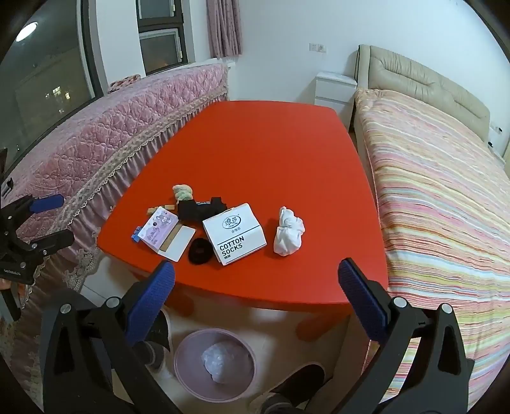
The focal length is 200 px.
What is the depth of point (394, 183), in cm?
45.9
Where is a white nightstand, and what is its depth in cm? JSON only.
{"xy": [335, 89], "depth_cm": 132.1}
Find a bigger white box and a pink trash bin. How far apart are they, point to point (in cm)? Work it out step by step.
Bigger white box: at (234, 231), depth ~ 24.6 cm
Pink trash bin: at (190, 368), depth ~ 39.6 cm
Offset across the image ~ 46.2 cm
Depth offset = 39.6 - 24.6 = 15.0 cm
Straight-line distance = sqrt(offset across the image**2 + depth offset**2) = sqrt(46.2**2 + 15.0**2) = 48.6 cm
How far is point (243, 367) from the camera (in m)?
0.466
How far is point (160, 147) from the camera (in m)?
0.563
